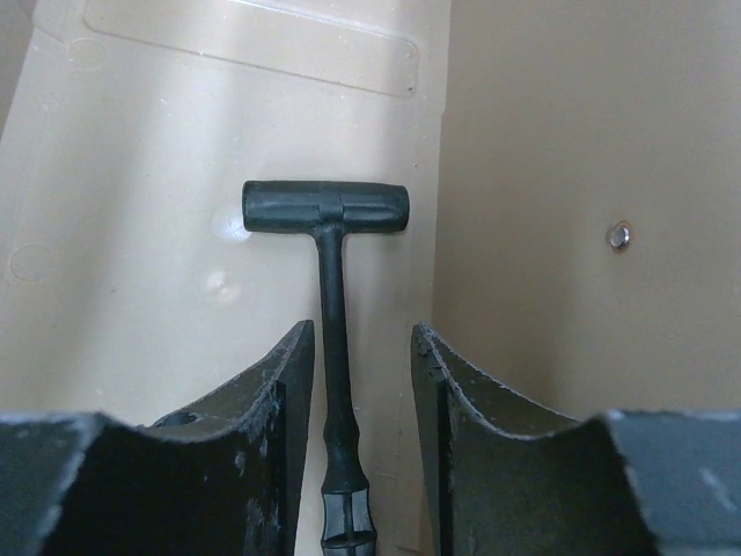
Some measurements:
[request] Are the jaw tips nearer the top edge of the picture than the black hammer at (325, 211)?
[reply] no
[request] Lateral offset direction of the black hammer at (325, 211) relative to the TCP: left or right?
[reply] left
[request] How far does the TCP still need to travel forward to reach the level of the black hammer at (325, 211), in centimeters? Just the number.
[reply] 6.7
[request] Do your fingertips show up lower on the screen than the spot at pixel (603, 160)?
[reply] yes
